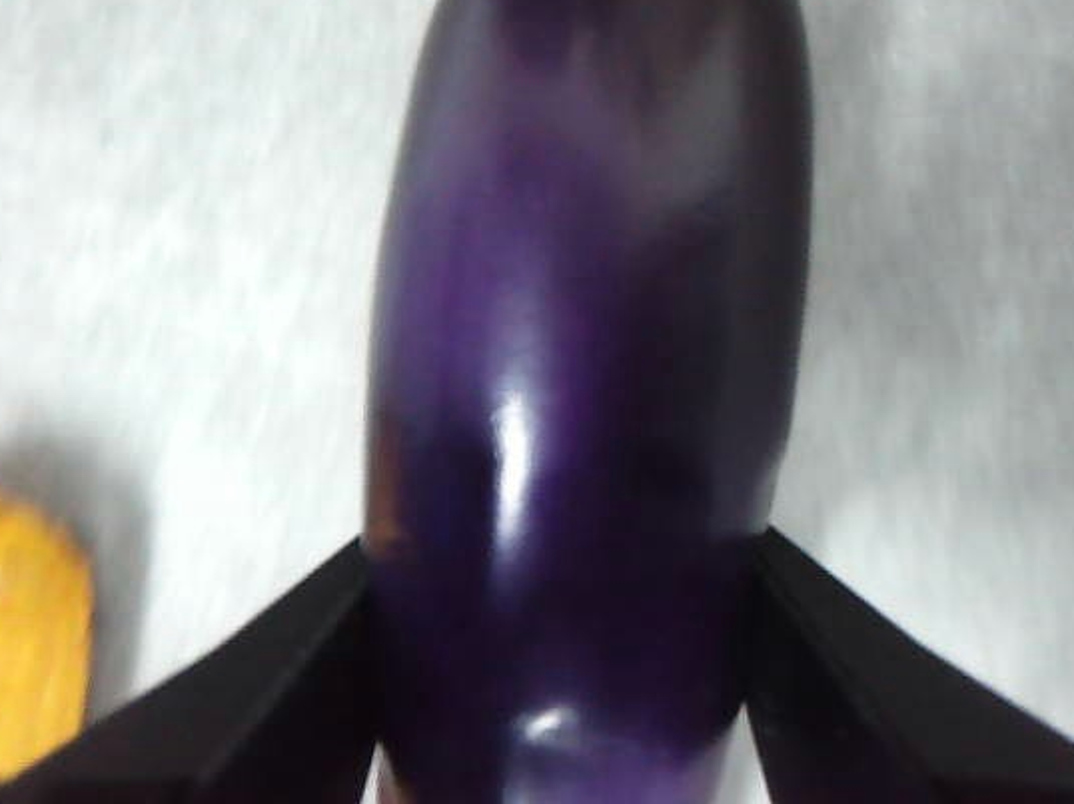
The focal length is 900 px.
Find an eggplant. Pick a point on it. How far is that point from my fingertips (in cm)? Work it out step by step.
Where the fingertips would meet: pixel (568, 538), depth ~ 12.3 cm
Eggplant: pixel (587, 316), depth ~ 7.8 cm
Forward = object depth - fingertip depth = 7.8 - 12.3 = -4.5 cm
Right of the fingertips ~ 0.1 cm
Down from the fingertips ~ -3.0 cm
Straight-line distance = sqrt(forward**2 + right**2 + down**2) = sqrt((-4.5)**2 + 0.1**2 + (-3.0)**2) = 5.4 cm
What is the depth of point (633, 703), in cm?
8.2
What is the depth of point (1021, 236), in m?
0.13
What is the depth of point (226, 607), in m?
0.16
